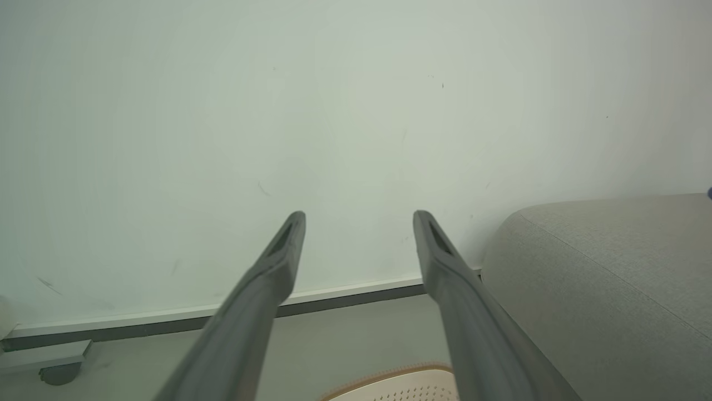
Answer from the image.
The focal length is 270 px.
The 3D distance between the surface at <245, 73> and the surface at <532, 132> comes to 0.696 meters.
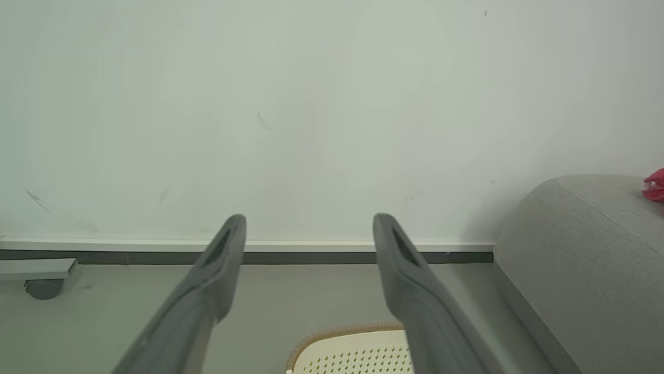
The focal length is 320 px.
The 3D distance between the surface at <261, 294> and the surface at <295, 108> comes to 0.408 meters.
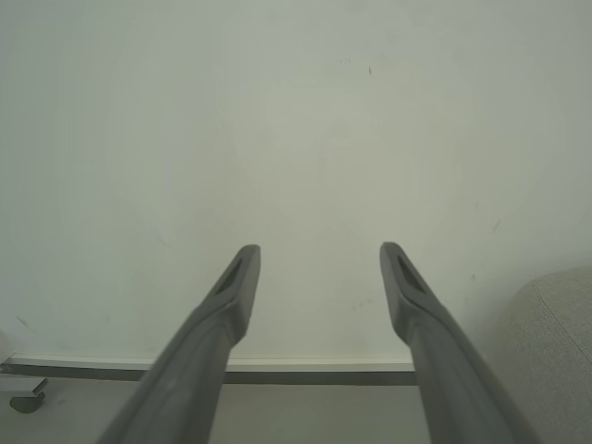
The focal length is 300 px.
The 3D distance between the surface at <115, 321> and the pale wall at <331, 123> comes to 0.616 meters.
